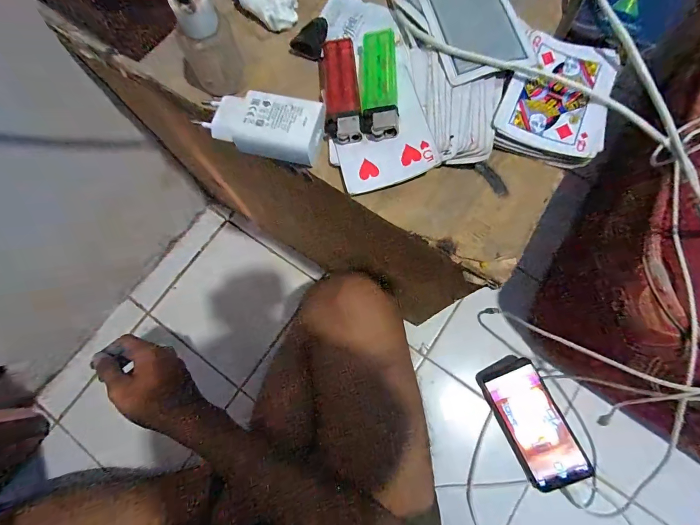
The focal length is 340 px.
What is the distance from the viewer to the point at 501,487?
46.9 centimetres

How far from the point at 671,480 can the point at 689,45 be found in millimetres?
542

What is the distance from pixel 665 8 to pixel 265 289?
0.628 metres

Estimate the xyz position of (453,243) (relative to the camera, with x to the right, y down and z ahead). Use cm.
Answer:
(6.5, -1.2, 21.4)

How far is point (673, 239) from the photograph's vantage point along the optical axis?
330 millimetres

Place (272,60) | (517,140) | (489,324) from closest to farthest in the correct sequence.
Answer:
(517,140), (272,60), (489,324)

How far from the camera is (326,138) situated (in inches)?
9.38

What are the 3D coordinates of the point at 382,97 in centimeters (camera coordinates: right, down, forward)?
(2.2, -11.1, 23.0)

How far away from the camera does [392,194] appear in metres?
0.226

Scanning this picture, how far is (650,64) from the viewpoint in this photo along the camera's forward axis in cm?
41.2

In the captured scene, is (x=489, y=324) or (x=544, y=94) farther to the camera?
(x=489, y=324)

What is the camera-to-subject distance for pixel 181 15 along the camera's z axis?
20.6 centimetres

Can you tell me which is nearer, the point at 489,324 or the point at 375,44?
the point at 375,44

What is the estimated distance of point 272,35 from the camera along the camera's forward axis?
0.886 ft

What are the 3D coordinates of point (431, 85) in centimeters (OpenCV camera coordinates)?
(5.6, -12.1, 23.5)

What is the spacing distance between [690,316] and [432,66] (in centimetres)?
31.8

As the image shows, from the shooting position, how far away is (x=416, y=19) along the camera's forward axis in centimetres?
24.7

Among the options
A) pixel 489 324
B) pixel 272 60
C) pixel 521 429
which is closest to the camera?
pixel 272 60

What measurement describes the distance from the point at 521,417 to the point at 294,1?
547mm

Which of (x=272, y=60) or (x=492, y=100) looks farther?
(x=272, y=60)

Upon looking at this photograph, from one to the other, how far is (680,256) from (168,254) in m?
0.653

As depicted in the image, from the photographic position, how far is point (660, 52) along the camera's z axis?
402mm

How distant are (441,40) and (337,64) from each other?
0.243ft
